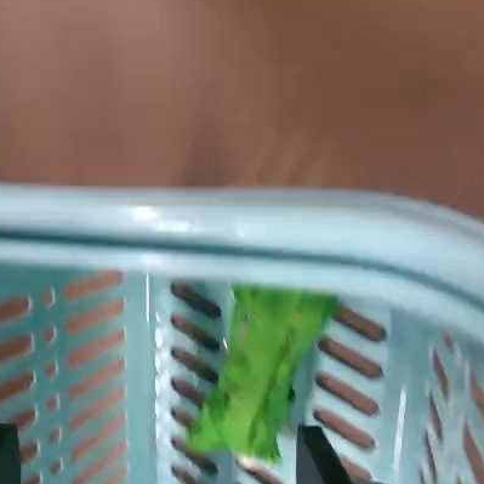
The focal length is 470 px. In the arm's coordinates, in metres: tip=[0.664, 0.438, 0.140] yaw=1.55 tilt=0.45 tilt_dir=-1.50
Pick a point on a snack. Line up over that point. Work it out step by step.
Snack: at (258, 365)
Spot straight below the gripper: (256, 341)
Offset right in the image ≈ 0.001 m
Offset up in the image ≈ -0.014 m
Image right, in the arm's axes = (cos(yaw), sin(yaw)) = (cos(1.55), sin(1.55)) = (0.021, 1.000)
Image up, in the arm's axes = (-sin(yaw), cos(yaw)) = (-1.000, 0.021)
Move = offset right * image right + offset up * image up = 0.001 * (0.021, 1.000) + (-0.014) * (-1.000, 0.021) = (0.014, 0.001) m
Target = tip + move = (0.664, 0.438) + (0.014, 0.001) = (0.678, 0.439) m
Length of the move = sqrt(0.014^2 + 0.001^2) = 0.014 m
Lined up already (within 0.02 m)? 0.014 < 0.02, so yes
